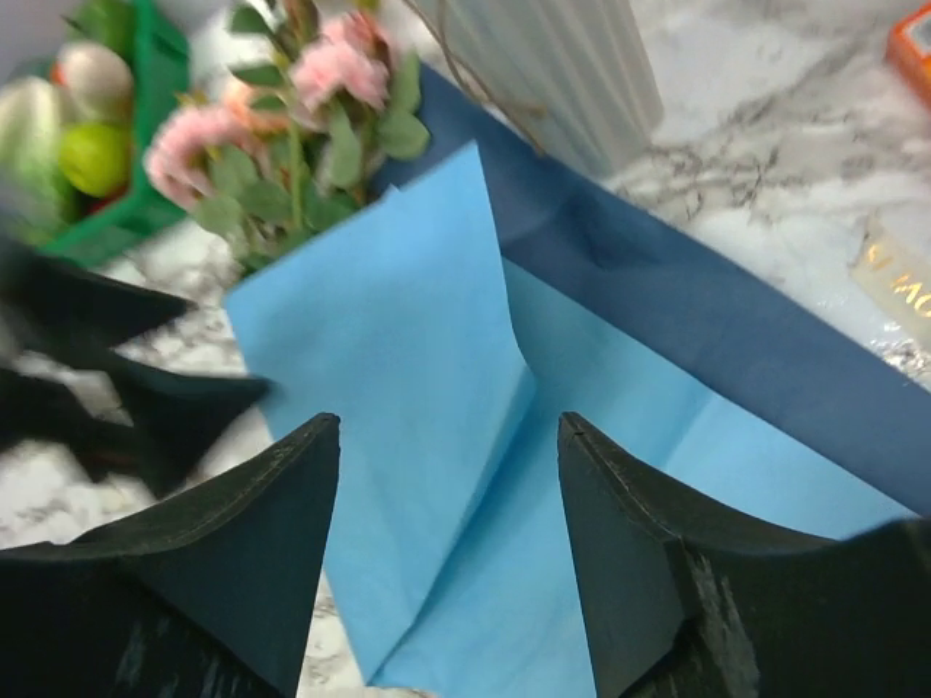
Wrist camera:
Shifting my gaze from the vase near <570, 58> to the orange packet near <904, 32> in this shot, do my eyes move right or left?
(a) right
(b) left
(a)
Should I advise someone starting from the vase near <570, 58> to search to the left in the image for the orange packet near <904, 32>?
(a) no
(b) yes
(a)
